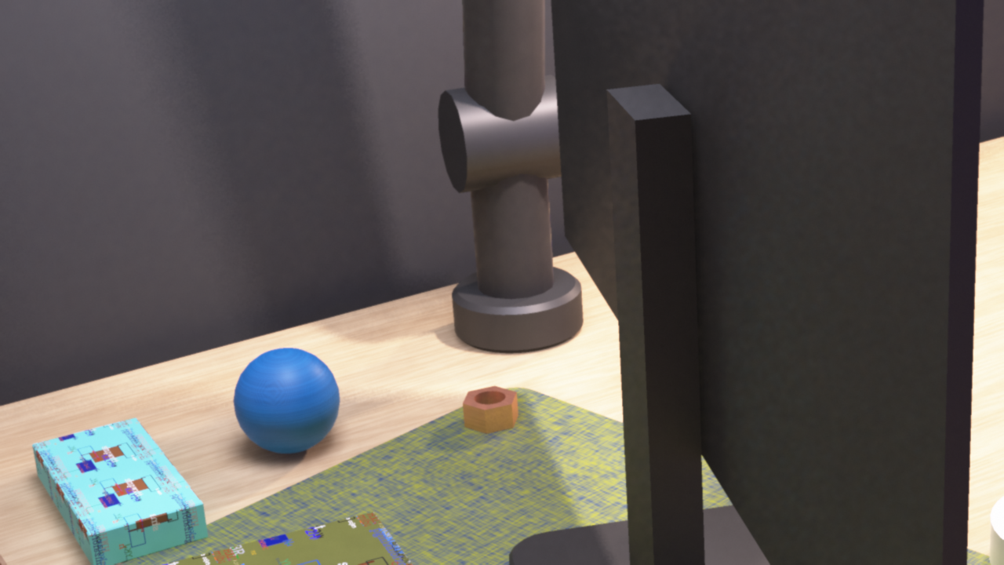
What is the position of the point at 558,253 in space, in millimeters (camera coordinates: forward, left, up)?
(1460, -47, 24)

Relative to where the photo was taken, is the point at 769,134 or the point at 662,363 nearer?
the point at 769,134

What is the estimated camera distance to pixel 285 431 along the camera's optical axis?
1084 millimetres

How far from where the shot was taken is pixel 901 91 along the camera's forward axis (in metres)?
0.52

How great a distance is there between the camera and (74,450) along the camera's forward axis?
1.09 m

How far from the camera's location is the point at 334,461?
3.616 ft

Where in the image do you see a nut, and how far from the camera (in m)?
(490,410), 1.119 m

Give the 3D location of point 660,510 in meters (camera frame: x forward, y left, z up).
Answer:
(0.831, -0.075, -0.107)

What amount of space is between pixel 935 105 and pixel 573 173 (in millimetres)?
580

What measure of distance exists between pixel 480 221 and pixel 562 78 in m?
0.19

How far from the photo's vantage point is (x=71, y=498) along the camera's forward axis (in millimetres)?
1028

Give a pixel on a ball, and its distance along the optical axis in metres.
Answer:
(286, 400), 1.079 metres

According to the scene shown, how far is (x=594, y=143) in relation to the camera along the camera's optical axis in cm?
99.4

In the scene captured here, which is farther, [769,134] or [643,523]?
[643,523]

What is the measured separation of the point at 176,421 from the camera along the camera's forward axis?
1175 mm

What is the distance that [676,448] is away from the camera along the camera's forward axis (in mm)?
821

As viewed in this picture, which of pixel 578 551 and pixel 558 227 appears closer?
pixel 578 551

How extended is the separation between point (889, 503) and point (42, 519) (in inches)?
24.83

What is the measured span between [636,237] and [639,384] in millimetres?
76
